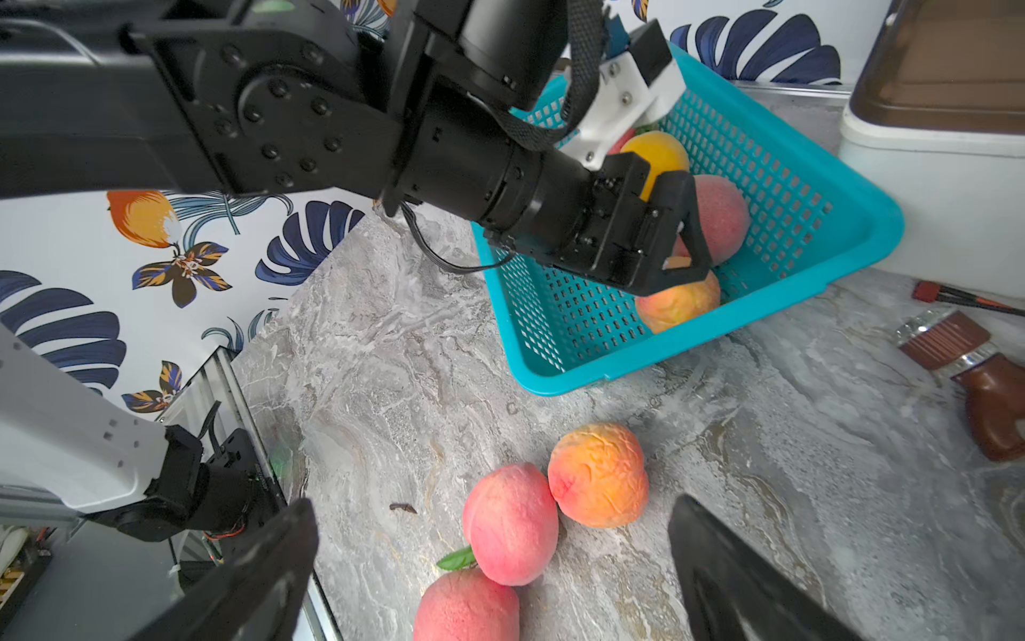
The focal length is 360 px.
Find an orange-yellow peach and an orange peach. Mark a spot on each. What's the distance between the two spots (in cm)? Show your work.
Orange-yellow peach: pixel (596, 466), depth: about 25.0 cm
Orange peach: pixel (678, 303), depth: about 28.1 cm
Gap across the image: about 12.9 cm
Depth gap = 28.1 - 25.0 = 3.1 cm
Distance = sqrt(gap across the image^2 + depth gap^2) = sqrt(12.9^2 + 3.1^2) = 13.3 cm
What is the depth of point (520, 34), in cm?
14.0
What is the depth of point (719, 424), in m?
0.291
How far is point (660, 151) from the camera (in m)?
0.343
